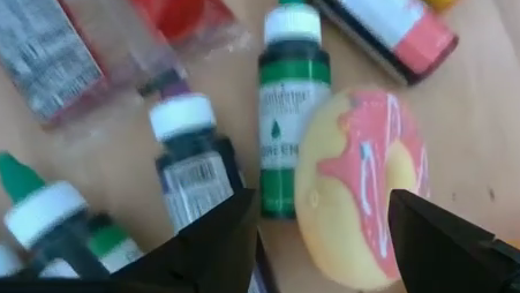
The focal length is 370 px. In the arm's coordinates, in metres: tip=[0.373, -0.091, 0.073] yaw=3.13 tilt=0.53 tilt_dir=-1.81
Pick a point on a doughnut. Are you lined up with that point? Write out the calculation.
Doughnut: pixel (363, 189)
Where the gripper would land: (301, 205)
Error right in the image: about 0.021 m
Error up in the image: about 0.006 m
Image right, in the arm's axes = (cos(yaw), sin(yaw)) = (cos(3.13), sin(3.13)) = (-1.000, 0.012)
Image up, in the arm's axes = (-sin(yaw), cos(yaw)) = (-0.012, -1.000)
Move = error right * image right + error up * image up = 0.021 * (-1.000, 0.012) + 0.006 * (-0.012, -1.000) = (-0.021, -0.006) m
Goal = tip + move = (0.373, -0.091) + (-0.021, -0.006) = (0.352, -0.097) m
Length of the move = sqrt((-0.021)^2 + (-0.006)^2) = 0.022 m
Lined up (within 0.02 m)? 0.022 >= 0.02, so no
